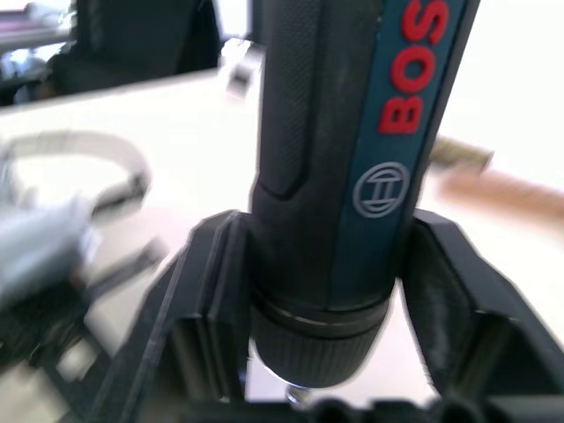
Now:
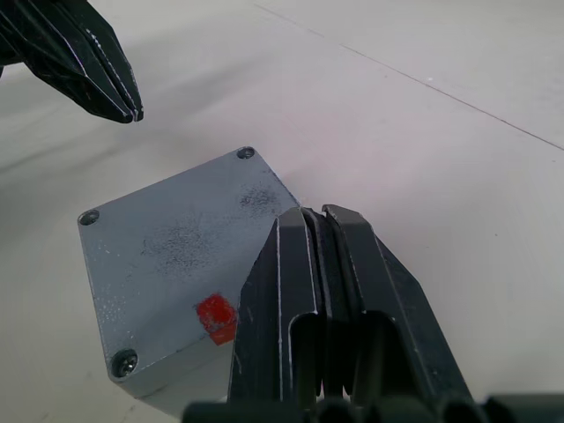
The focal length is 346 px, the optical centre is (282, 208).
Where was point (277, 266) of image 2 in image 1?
on the gripper
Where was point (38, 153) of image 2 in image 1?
out of view
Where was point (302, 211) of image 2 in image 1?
on the gripper
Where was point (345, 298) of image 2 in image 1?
on the gripper
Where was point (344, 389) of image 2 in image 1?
on the gripper
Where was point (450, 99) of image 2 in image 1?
hidden
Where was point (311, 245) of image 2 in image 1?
on the gripper
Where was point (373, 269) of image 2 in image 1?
on the gripper
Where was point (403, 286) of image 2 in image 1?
on the gripper
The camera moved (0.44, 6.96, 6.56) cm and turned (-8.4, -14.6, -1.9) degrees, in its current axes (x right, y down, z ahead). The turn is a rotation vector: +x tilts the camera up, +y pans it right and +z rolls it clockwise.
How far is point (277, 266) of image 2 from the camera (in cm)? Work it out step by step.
In image 1: it moves with the camera, so can't triangulate
Estimated depth ~ 6.7 cm
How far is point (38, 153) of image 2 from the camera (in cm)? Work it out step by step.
In image 1: out of view, so can't triangulate
Estimated depth ~ 25.6 cm
